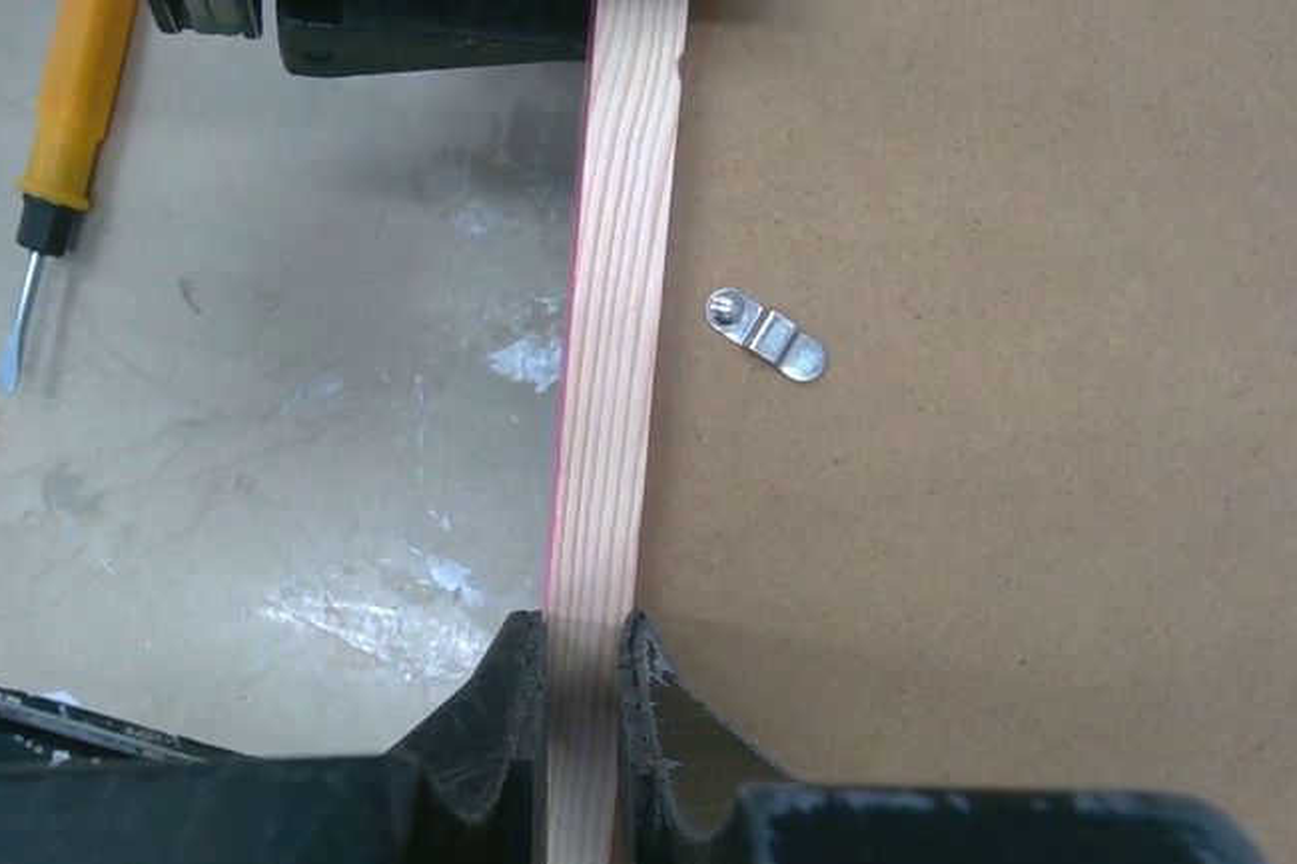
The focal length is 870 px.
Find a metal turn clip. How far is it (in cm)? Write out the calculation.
Location: (755, 328)
Endpoints: (711, 297), (823, 370)
Apparent size = √((823 - 711)² + (370 - 297)²) = 134 px
Actual size ≈ 2.5 cm
Depth = focal length · actual size / apparent size = 870 · 2.5 / 134 = 16.2 cm
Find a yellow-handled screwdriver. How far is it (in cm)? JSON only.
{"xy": [44, 230], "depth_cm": 25.6}
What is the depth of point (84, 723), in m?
0.285
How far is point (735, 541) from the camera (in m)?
0.162
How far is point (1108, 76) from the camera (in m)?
0.155
